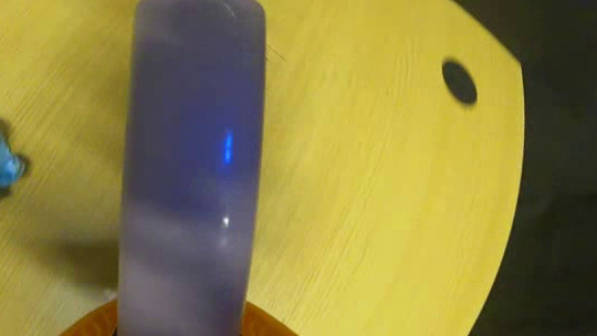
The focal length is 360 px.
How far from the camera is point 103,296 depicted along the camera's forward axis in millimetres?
159

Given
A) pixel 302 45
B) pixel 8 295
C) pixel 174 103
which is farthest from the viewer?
pixel 302 45

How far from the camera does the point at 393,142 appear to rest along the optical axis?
0.854 ft

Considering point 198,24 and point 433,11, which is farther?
point 433,11

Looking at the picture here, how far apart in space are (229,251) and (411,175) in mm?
209

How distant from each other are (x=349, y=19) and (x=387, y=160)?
0.127 metres

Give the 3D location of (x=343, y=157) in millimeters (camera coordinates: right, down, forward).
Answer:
(31, -8, 238)

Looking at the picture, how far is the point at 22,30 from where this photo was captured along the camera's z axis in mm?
152

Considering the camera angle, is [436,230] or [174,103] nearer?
[174,103]

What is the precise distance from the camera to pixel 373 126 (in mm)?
253

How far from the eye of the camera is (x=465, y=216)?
294 millimetres

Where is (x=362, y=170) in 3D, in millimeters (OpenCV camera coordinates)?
(45, 2, 244)

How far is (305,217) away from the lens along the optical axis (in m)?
0.220

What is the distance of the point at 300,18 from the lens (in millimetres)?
241

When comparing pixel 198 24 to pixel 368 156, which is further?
pixel 368 156

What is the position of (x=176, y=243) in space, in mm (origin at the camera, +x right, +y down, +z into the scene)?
(-28, 21, 79)

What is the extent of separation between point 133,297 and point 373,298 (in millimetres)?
198

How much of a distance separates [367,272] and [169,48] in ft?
0.700

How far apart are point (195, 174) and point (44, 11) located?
0.190 m

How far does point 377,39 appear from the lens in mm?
273

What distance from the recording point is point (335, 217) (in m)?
0.230

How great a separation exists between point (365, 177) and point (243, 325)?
159 mm

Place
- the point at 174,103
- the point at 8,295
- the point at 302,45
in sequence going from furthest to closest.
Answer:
the point at 302,45, the point at 8,295, the point at 174,103
